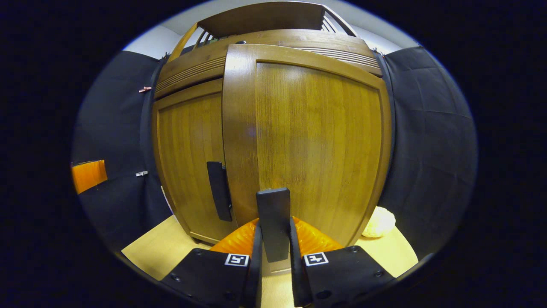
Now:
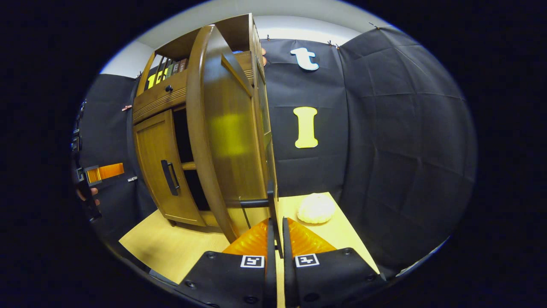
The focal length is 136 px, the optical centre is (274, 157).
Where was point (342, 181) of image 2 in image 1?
[381, 193]
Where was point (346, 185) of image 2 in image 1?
[386, 197]
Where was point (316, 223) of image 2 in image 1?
[374, 240]
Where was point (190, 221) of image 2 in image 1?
hidden
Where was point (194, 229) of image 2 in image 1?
hidden
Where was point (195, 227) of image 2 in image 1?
hidden
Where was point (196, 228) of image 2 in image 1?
hidden
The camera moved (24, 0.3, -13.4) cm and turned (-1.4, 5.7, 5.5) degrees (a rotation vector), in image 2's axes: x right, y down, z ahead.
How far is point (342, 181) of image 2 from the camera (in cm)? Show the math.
Same point in image 1: (381, 193)
Lens distortion: too large to triangulate
Depth by eye ~ 112.1 cm
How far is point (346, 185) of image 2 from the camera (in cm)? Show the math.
Same point in image 1: (386, 197)
Lens distortion: too large to triangulate
Depth by eye ~ 107.7 cm
